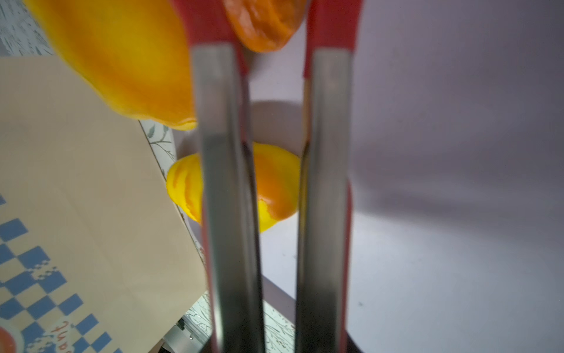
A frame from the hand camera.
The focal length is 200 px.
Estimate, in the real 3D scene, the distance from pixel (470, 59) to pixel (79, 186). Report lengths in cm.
About 26 centimeters.
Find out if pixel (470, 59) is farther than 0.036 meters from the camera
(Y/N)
Y
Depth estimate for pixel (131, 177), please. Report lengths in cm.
Around 20 centimeters.
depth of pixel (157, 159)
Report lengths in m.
The depth is 0.22 meters.
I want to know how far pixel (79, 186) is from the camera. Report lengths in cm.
Around 17 centimeters.
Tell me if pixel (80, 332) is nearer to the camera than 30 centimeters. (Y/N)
Y
